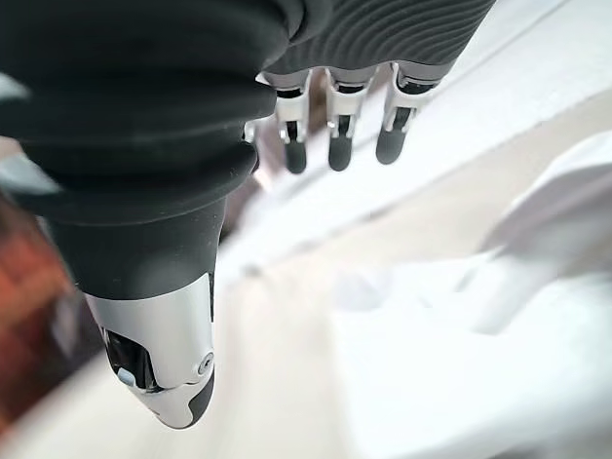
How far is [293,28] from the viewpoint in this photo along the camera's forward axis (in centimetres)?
6.3

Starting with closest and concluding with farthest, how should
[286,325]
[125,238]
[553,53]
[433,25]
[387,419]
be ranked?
[125,238] → [433,25] → [387,419] → [286,325] → [553,53]

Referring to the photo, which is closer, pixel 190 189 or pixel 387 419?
pixel 190 189

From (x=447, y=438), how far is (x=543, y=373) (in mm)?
41

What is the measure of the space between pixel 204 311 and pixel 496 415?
0.107 m

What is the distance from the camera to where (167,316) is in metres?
0.065

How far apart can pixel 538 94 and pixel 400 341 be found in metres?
0.290

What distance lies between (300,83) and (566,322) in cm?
13.6

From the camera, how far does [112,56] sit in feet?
0.137

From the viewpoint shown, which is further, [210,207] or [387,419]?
[387,419]

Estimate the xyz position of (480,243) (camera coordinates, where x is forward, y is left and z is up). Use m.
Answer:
(0.182, -0.100, -0.008)

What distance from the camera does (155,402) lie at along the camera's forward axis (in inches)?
2.89

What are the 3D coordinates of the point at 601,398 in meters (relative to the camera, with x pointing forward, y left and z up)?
(0.097, -0.094, -0.054)

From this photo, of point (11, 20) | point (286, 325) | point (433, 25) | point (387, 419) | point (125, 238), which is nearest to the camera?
point (11, 20)

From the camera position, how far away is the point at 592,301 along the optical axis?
0.123 meters

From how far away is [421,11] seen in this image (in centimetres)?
7.4

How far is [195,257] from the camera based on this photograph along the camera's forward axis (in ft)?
0.213

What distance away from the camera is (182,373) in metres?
0.072

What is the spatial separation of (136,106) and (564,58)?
42.5 centimetres

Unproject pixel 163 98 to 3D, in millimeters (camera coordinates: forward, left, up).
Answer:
(44, 20, 19)

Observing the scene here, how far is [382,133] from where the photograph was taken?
154 millimetres

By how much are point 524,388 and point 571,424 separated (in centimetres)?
1.6

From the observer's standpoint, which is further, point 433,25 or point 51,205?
point 433,25
